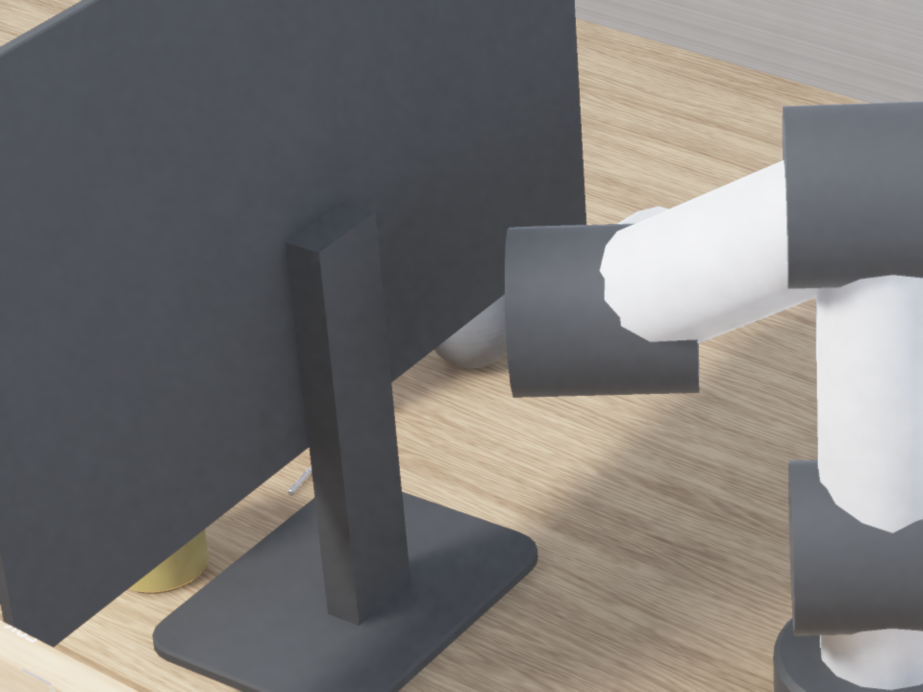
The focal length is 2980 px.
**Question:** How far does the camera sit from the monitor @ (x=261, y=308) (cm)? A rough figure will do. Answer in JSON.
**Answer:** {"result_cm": 175}

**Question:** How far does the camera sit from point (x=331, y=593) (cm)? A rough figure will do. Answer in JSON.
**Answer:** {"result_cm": 188}

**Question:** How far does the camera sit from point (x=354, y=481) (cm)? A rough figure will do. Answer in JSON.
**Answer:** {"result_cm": 183}

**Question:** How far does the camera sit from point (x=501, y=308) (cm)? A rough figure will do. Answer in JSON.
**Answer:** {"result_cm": 211}

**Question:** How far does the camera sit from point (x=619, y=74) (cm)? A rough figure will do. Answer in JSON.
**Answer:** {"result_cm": 254}

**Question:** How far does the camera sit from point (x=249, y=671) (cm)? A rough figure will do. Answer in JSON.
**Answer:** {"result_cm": 184}

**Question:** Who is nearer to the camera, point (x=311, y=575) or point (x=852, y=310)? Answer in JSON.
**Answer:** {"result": "point (x=852, y=310)"}

